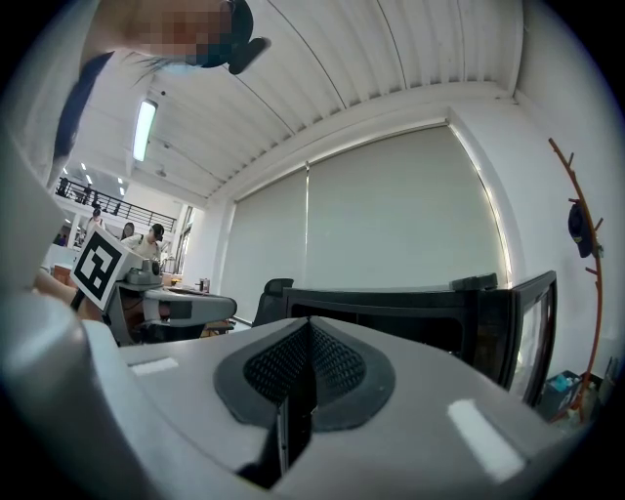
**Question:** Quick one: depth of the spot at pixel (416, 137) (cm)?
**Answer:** 108.3cm

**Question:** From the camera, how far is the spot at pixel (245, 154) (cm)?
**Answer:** 189.1cm

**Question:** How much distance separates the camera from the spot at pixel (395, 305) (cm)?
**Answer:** 18.0cm

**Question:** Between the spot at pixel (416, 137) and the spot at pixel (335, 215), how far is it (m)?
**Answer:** 1.171m

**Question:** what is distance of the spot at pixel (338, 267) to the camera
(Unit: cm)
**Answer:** 128.0cm

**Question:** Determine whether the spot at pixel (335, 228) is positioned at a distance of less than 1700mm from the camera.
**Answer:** yes

